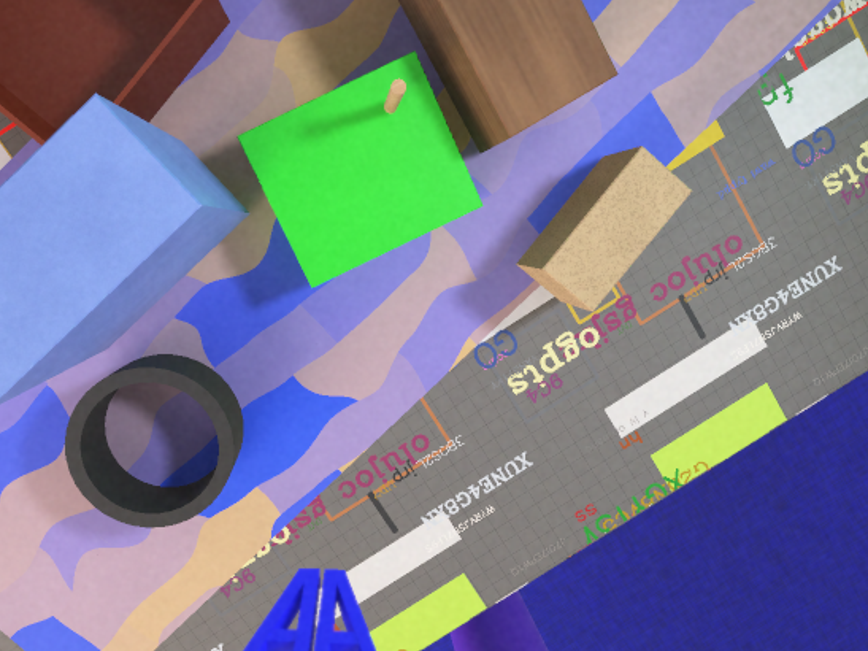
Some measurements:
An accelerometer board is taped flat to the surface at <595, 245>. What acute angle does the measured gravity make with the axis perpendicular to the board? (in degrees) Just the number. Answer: 0
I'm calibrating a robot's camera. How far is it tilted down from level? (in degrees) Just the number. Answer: 80
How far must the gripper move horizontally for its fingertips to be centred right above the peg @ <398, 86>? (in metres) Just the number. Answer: 0.122
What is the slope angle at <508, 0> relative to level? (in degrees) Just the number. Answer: 0
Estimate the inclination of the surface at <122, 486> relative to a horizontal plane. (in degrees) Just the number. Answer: 90
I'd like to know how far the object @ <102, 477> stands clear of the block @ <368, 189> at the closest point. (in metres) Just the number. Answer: 0.082
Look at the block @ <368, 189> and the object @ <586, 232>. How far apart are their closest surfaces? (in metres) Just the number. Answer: 0.045
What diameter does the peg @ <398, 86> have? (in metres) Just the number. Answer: 0.007
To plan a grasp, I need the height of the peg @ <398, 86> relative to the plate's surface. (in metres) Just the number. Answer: 0.060
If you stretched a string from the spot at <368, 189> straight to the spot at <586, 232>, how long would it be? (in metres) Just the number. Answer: 0.119
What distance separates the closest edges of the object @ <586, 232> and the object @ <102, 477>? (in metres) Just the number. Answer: 0.191
